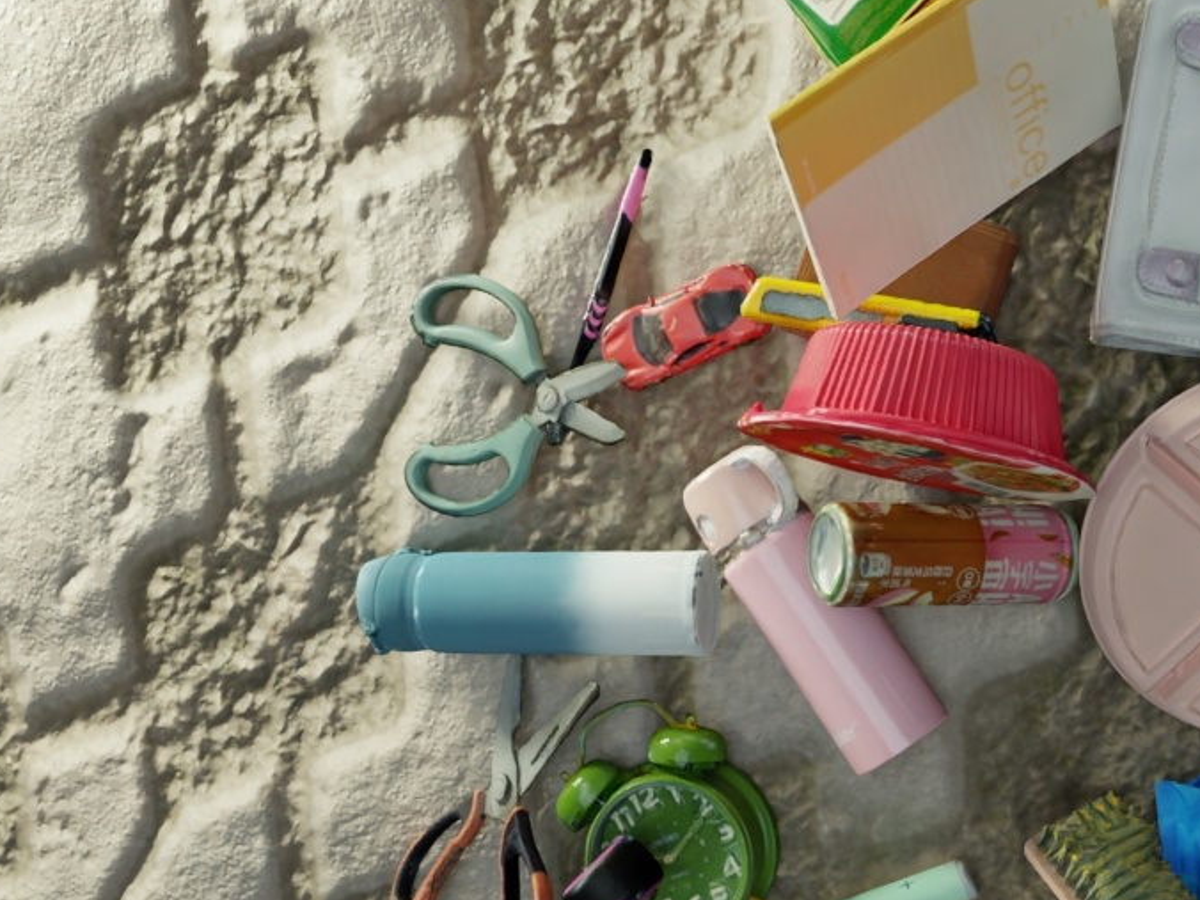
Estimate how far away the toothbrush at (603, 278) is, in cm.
98.8
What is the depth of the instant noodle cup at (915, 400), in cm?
87.7
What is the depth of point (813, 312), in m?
0.93
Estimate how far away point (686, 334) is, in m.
0.96
